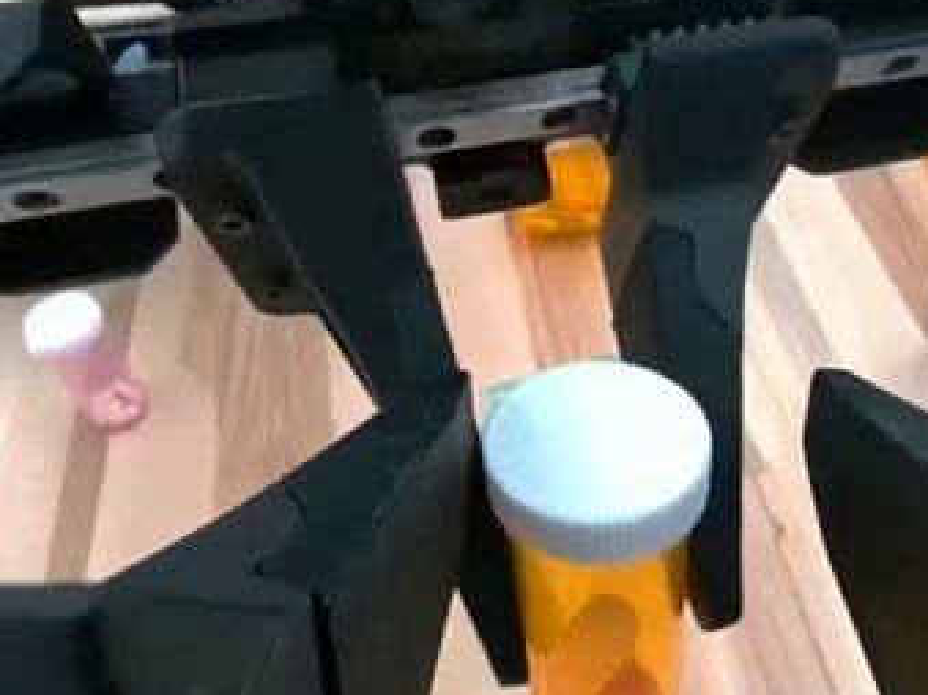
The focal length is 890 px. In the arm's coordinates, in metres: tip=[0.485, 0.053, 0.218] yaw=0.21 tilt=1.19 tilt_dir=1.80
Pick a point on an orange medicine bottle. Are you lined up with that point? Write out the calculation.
Orange medicine bottle: pixel (598, 433)
Going straight down, the gripper lands at: (644, 411)
Gap right in the image ≈ -0.006 m
Gap up in the image ≈ -0.008 m
Image right, in the arm's axes = (cos(yaw), sin(yaw)) = (cos(0.21), sin(0.21)) = (0.978, 0.208)
Image up, in the arm's axes = (-sin(yaw), cos(yaw)) = (-0.208, 0.978)
Move = gap right × image right + gap up × image up = -0.006 × (0.978, 0.208) + (-0.008) × (-0.208, 0.978) = (-0.004, -0.009) m
Goal = tip + move = (0.485, 0.053) + (-0.004, -0.009) = (0.481, 0.044) m
Length of the move = √((-0.004)² + (-0.009)²) = 0.010 m
Lined up (within 0.02 m)? 0.010 < 0.02, so yes
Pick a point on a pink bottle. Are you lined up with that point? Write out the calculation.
Pink bottle: pixel (69, 340)
Going straight down, the gripper lands at: (644, 411)
Gap right in the image ≈ -0.196 m
Gap up in the image ≈ 0.150 m
Image right, in the arm's axes = (cos(yaw), sin(yaw)) = (cos(0.21), sin(0.21)) = (0.978, 0.208)
Image up, in the arm's axes = (-sin(yaw), cos(yaw)) = (-0.208, 0.978)
Move = gap right × image right + gap up × image up = -0.196 × (0.978, 0.208) + 0.150 × (-0.208, 0.978) = (-0.223, 0.106) m
Goal = tip + move = (0.485, 0.053) + (-0.223, 0.106) = (0.262, 0.159) m
Length of the move = √((-0.223)² + 0.106²) = 0.247 m
Lined up (within 0.02 m)? 0.247 ≥ 0.02, so no
